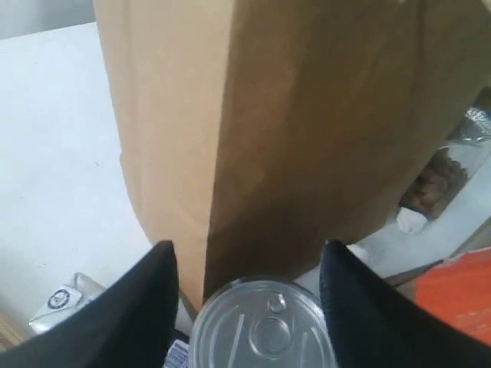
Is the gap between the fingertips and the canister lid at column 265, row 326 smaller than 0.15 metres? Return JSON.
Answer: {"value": true}
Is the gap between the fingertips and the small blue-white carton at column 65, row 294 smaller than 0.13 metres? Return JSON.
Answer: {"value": false}
